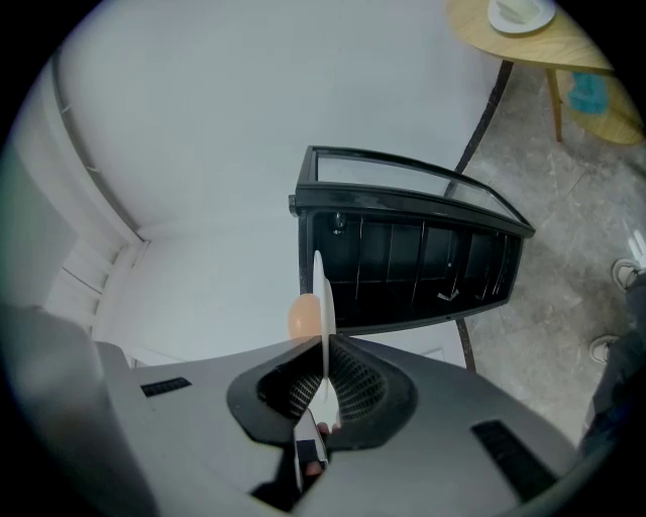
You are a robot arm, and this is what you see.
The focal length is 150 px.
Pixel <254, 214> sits 97 cm from the camera.
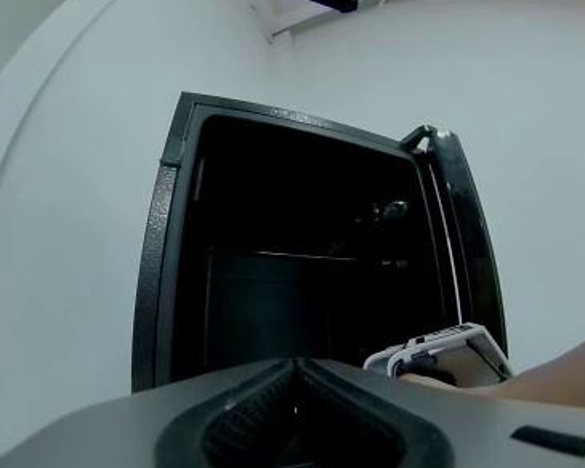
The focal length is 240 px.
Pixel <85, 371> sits 35 cm from the camera.
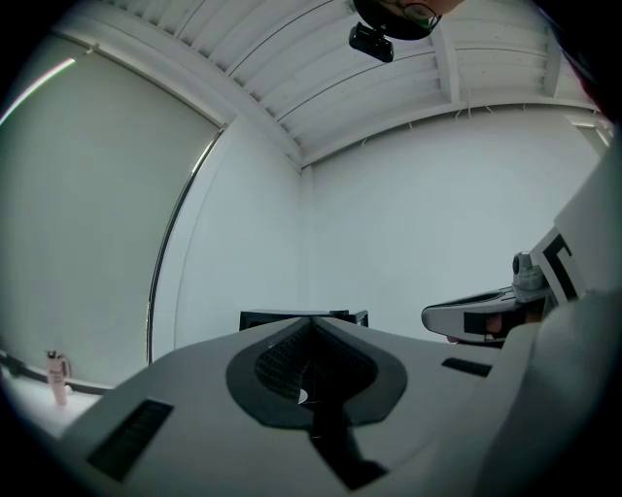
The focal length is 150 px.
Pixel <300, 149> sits 170 cm from the camera.
